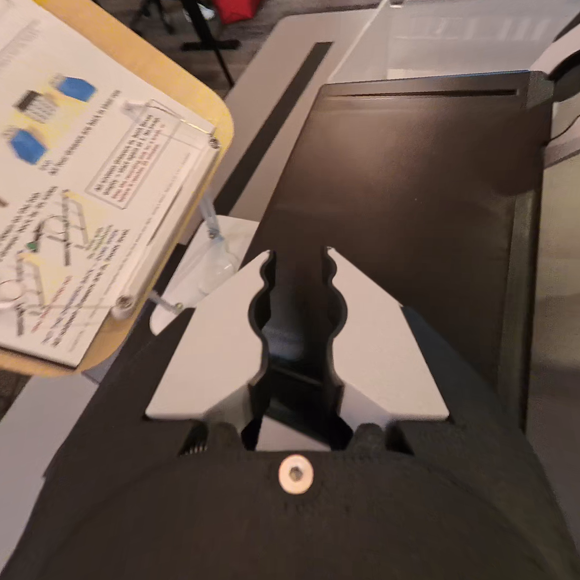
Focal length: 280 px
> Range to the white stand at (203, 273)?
45.4 cm
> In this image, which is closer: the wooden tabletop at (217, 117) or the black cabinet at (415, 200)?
the black cabinet
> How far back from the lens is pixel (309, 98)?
56.0 cm
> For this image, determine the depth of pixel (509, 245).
13.9 cm
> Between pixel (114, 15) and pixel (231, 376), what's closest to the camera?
pixel (231, 376)
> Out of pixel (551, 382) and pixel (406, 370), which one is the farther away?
pixel (551, 382)
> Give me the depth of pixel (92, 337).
24.7 cm
